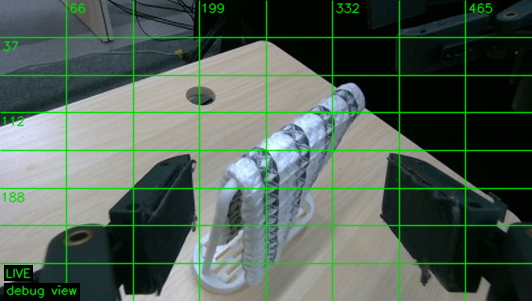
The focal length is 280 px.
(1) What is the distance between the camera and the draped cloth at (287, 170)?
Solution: About 0.177 metres
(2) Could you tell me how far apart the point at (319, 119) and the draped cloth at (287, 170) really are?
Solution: About 0.047 metres
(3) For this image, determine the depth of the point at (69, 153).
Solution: About 0.356 metres
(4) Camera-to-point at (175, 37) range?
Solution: About 1.668 metres
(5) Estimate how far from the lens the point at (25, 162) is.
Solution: About 0.337 metres
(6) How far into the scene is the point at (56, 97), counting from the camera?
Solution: About 1.198 metres
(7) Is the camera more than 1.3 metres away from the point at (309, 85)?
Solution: Nope
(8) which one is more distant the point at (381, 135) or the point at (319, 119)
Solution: The point at (381, 135)
